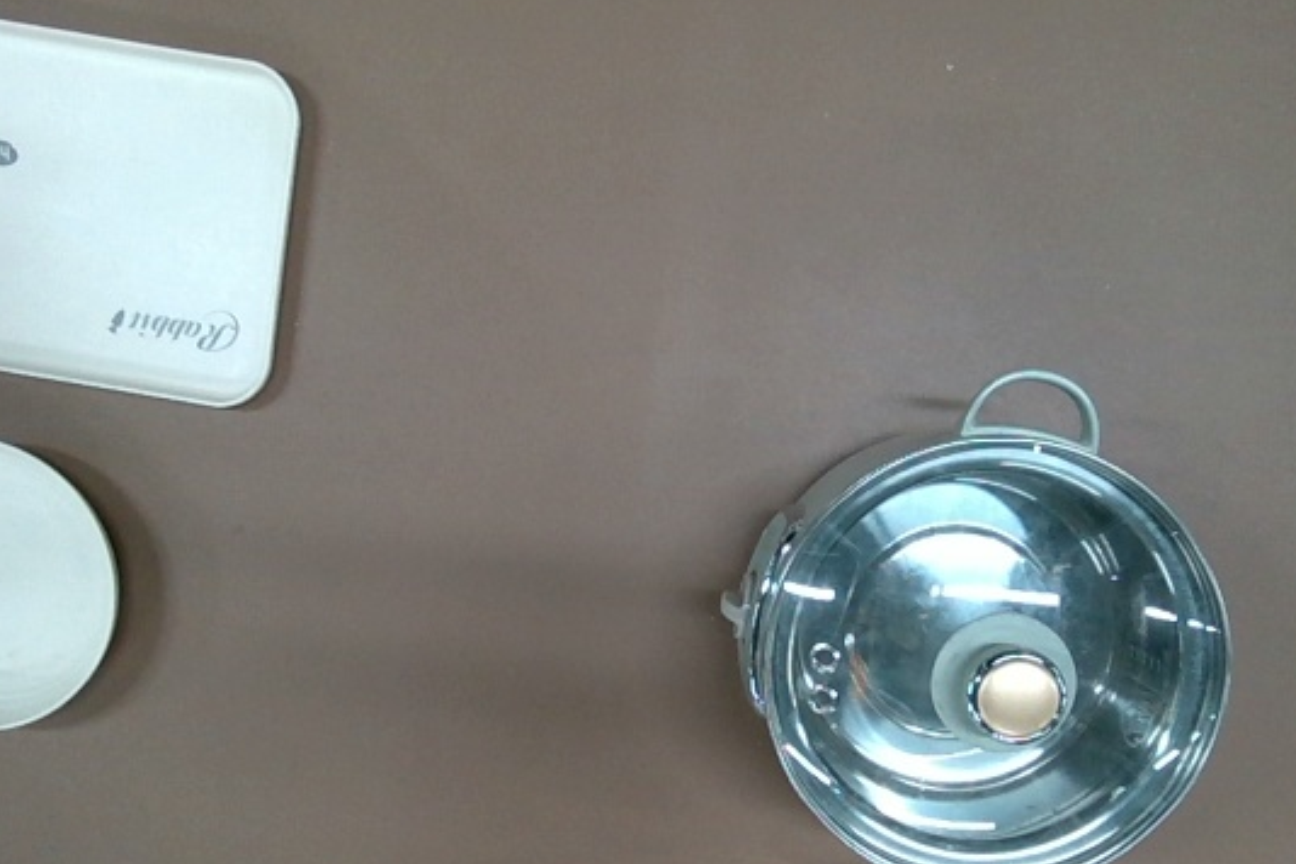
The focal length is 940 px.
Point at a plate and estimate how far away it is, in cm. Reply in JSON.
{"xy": [10, 586], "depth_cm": 63.8}
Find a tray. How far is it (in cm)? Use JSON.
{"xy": [103, 202], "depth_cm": 60.8}
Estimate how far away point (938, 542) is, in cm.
57.5
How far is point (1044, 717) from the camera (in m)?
0.431
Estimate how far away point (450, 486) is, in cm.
62.0
